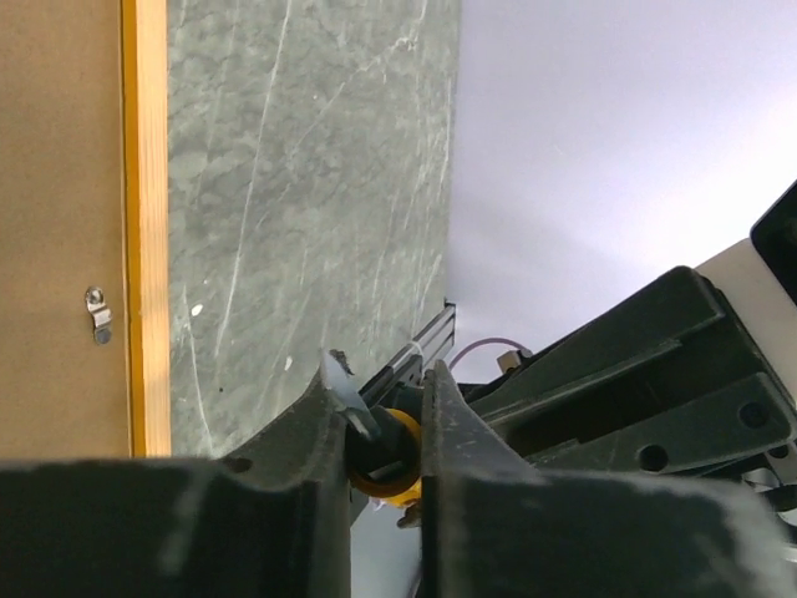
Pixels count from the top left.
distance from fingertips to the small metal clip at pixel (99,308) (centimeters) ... 13
